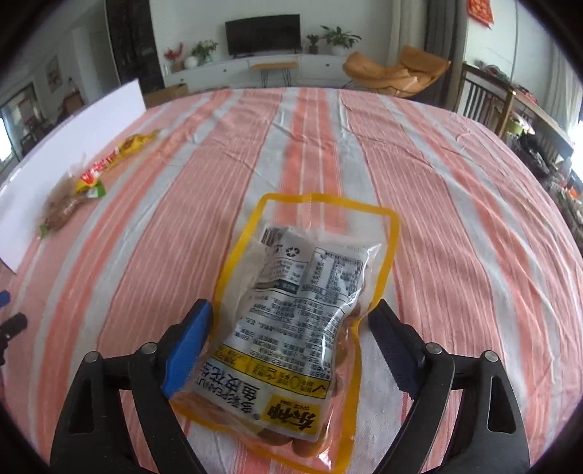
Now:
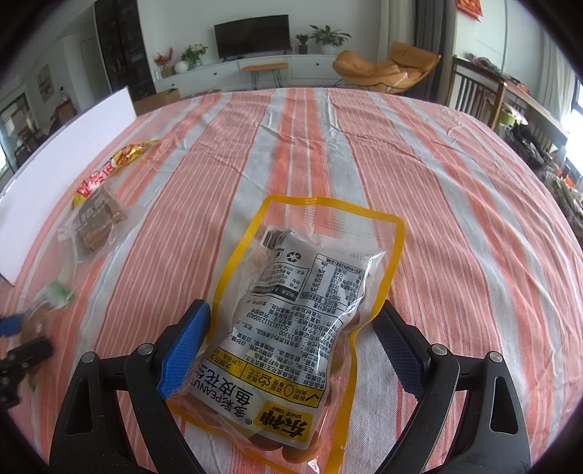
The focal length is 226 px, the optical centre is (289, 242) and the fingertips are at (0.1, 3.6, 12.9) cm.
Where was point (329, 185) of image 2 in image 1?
[341, 186]
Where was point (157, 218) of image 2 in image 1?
[167, 210]
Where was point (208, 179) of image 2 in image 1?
[220, 174]
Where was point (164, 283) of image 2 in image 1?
[173, 273]
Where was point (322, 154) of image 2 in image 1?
[334, 155]
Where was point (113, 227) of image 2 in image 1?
[121, 218]
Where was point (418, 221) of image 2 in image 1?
[426, 224]
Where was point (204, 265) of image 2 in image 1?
[214, 259]
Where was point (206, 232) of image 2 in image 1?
[217, 226]
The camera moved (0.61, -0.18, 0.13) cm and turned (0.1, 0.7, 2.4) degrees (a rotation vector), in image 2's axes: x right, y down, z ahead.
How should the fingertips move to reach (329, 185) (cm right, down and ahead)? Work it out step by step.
Same point in image 1: (341, 186)
Lens distortion: small
Without the rotation = (341, 186) rotated by (-0.1, -0.7, -2.4) degrees = (336, 185)
Shift in x = 336 − 329 = 7 px, too small to triangulate
Depth ≈ 18.7 cm
Right of the camera ≈ 3.5 cm
Down from the camera ≈ -4.8 cm
Offset = (right, down, depth) − fingertips = (3.5, -4.8, 18.7) − (0.1, 3.6, 12.9) = (3.4, -8.4, 5.8) cm
Would the fingertips close on that exact spot? no
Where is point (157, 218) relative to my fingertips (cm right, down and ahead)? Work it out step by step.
Same point in image 1: (167, 210)
Lens distortion: too large to triangulate
Depth ≈ 17.8 cm
Right of the camera ≈ -11.8 cm
Down from the camera ≈ -2.1 cm
Offset = (right, down, depth) − fingertips = (-11.8, -2.1, 17.8) − (0.1, 3.6, 12.9) = (-11.9, -5.7, 4.9) cm
Would the fingertips close on that exact spot? no
